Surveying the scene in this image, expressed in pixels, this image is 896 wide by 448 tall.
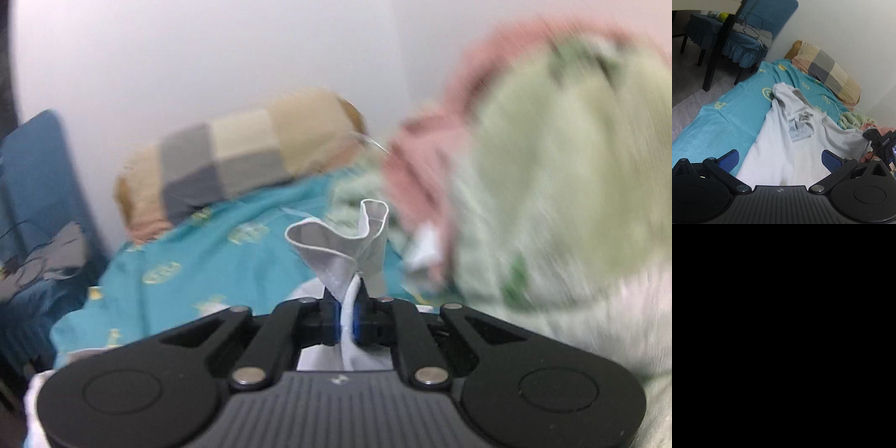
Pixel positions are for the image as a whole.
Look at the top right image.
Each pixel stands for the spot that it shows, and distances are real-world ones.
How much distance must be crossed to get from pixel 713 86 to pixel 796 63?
688 mm

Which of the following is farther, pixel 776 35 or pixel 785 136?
pixel 776 35

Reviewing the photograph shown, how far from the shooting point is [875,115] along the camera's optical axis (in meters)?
1.18

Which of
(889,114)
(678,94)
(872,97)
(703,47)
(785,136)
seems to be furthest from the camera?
(872,97)

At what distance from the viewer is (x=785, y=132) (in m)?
0.35

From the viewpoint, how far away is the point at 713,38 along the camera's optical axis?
30.70 inches

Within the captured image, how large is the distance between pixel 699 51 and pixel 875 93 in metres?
2.04

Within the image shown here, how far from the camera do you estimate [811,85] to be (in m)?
0.84

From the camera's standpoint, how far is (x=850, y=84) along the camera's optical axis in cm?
105.6

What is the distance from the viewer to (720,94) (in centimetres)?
89.7

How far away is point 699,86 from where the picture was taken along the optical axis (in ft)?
2.68

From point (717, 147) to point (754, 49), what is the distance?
84.3 cm

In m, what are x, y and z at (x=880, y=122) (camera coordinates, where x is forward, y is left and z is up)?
(1.052, -1.003, -0.093)

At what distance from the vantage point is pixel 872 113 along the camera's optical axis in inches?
49.31

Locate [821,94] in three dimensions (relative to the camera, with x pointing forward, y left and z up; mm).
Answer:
(850, -261, 125)

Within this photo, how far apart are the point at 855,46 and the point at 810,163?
4.094 ft

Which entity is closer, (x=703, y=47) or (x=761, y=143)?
(x=761, y=143)

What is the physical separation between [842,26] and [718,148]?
137.0 centimetres

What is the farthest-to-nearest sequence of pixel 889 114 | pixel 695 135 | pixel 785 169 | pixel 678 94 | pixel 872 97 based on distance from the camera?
pixel 872 97 → pixel 889 114 → pixel 678 94 → pixel 785 169 → pixel 695 135

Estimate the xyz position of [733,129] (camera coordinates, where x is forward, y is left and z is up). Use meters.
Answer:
(0.295, 0.122, -0.041)

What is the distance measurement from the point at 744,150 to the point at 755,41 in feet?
2.75

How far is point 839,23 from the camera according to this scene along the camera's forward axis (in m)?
0.95

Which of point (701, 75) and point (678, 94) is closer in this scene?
point (678, 94)
